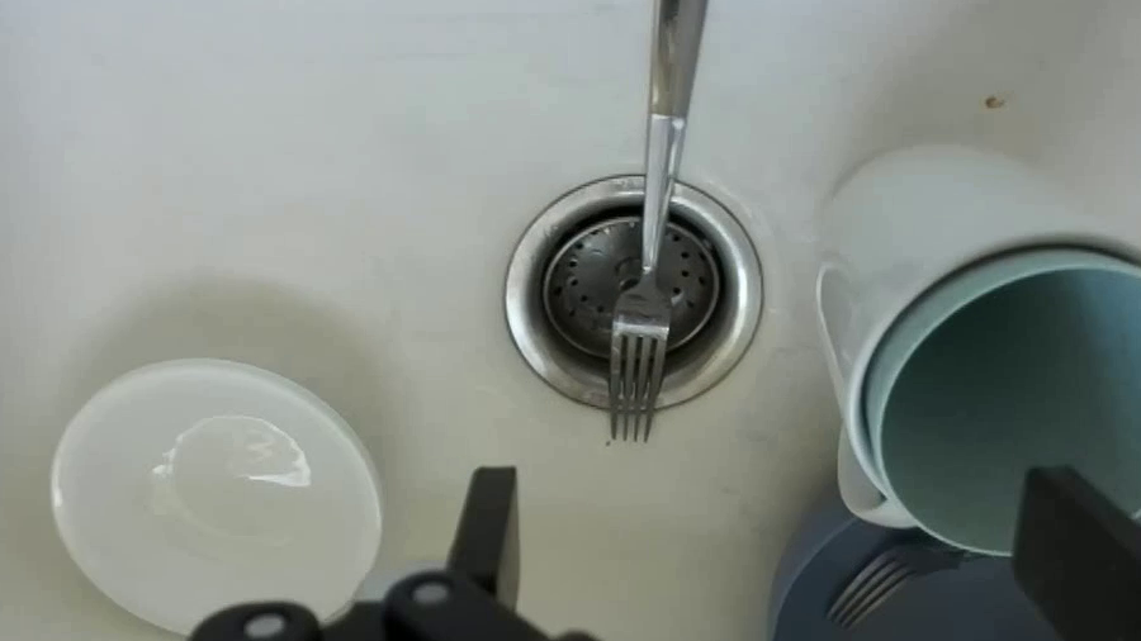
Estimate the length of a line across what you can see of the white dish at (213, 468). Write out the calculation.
Physical span ≈ 13.9 cm
Edges: (53, 509), (376, 476)
Span in the image = √((376 - 53)² + (509 - 476)²) = 325 px
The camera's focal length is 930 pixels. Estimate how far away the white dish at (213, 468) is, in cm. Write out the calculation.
Depth = focal length · physical span / span in the image = 930 · 13.9 / 325 = 39.8 cm
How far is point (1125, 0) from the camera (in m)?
0.346
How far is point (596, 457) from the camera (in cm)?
44.6
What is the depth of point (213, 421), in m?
0.403
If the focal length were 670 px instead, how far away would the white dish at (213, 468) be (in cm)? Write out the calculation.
Depth = focal length · physical span / span in the image = 670 · 13.9 / 325 = 28.7 cm
